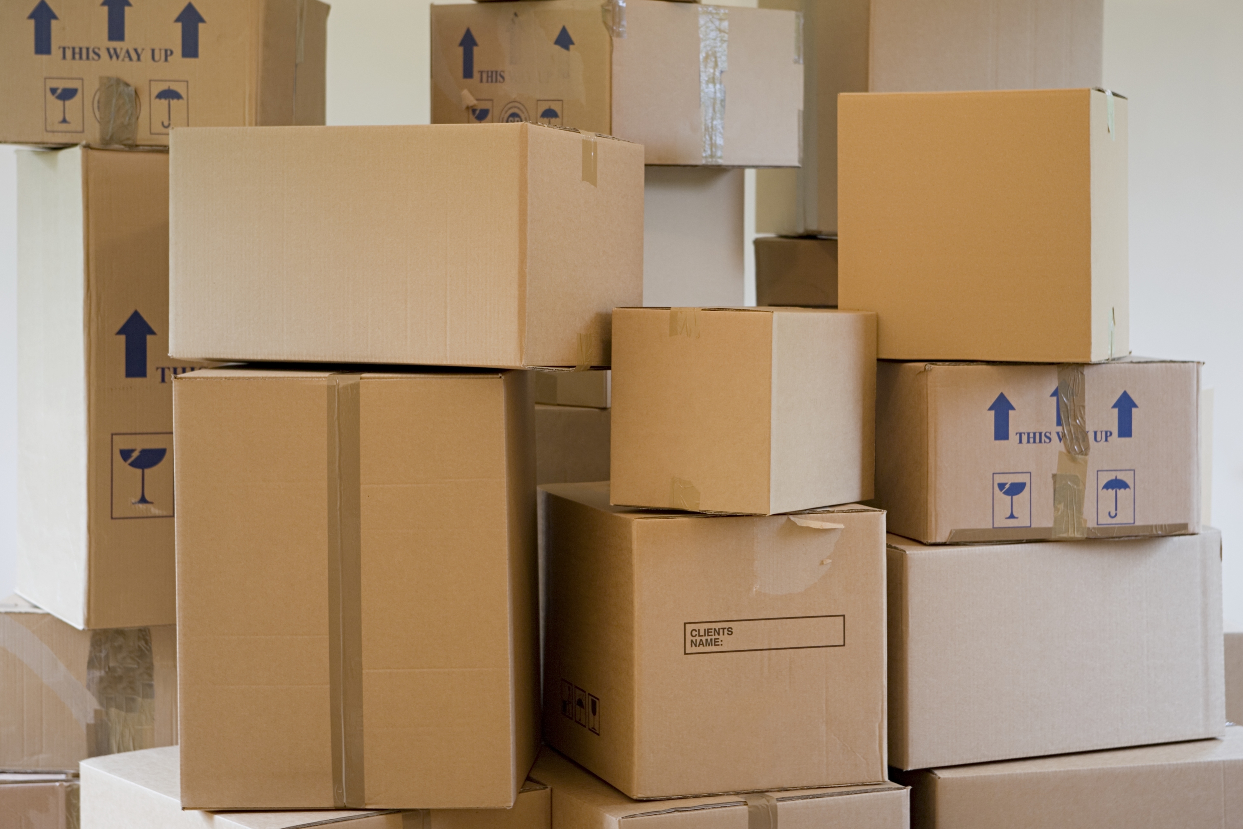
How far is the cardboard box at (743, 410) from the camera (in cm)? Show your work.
Endpoints: (611, 410), (874, 410)
Real span ≈ 38.1 cm
Apparent span = 874 − 611 = 263 px
Focal length ≈ 2870 px
Depth = focal length × real span ÷ apparent span = 2870 × 38.1 ÷ 263 = 415.8 cm
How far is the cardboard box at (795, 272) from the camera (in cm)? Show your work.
Endpoints: (756, 272), (837, 272)
Real span ≈ 14.7 cm
Apparent span = 837 − 756 = 81 px
Depth = focal length × real span ÷ apparent span = 2870 × 14.7 ÷ 81 = 520.9 cm
